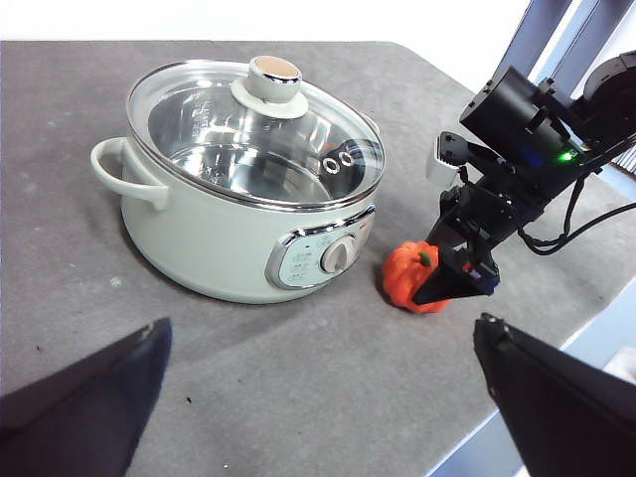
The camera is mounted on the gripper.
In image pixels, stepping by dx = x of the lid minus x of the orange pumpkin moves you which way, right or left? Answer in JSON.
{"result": "left"}
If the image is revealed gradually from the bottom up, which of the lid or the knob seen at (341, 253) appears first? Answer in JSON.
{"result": "the knob"}
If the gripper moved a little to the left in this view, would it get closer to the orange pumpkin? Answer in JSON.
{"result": "no"}
